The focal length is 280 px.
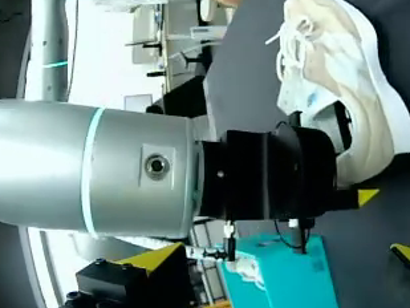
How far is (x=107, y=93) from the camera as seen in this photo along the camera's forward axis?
3487mm

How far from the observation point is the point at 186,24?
13.208 ft

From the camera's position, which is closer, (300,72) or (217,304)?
(300,72)

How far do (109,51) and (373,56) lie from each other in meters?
3.932

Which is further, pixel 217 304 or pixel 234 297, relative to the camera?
pixel 217 304

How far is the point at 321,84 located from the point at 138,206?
22.1 cm

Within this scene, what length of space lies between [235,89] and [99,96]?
120.02 inches

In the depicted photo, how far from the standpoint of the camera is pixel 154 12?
3823 millimetres

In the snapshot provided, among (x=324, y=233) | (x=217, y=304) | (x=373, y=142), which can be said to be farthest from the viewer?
(x=217, y=304)

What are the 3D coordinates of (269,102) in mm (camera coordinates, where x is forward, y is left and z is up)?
(633, -149, 119)

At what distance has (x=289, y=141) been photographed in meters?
0.188

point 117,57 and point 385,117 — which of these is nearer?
point 385,117

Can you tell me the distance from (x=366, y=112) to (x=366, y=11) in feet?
0.578

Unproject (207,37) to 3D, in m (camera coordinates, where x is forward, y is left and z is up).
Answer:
(3.063, 0.025, 1.325)

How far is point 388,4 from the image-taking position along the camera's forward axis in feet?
0.865

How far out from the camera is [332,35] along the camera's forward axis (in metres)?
0.287

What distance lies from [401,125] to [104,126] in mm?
285

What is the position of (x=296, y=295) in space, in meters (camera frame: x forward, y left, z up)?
(0.455, -0.153, -0.266)

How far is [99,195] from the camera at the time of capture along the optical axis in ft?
0.581

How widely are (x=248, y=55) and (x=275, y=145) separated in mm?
576

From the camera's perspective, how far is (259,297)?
2.584 ft

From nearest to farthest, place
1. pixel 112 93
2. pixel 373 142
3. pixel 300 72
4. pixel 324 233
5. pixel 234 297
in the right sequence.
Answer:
pixel 373 142 → pixel 300 72 → pixel 324 233 → pixel 234 297 → pixel 112 93

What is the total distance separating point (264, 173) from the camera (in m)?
0.206
